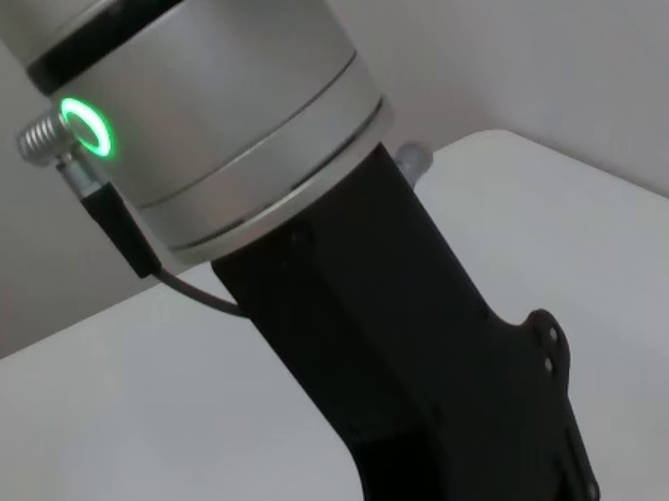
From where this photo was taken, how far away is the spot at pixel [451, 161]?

0.831m.

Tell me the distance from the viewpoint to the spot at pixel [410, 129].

1.016m.

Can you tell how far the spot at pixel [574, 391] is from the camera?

0.526m.

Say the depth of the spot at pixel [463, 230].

0.720m.

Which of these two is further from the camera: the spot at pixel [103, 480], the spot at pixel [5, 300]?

The spot at pixel [5, 300].

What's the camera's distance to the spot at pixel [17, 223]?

1.185m.

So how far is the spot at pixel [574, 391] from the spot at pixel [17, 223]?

0.863m.

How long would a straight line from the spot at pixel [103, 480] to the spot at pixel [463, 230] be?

0.326m.

